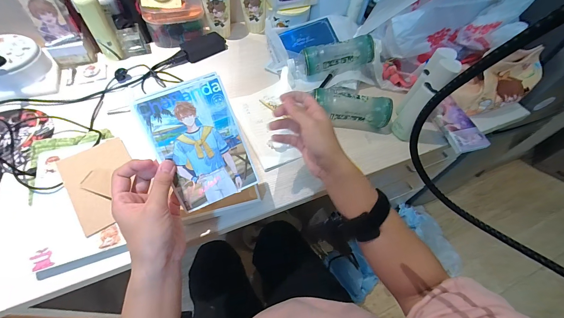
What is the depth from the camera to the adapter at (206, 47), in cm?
65.1
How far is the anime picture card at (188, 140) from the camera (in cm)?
29.9
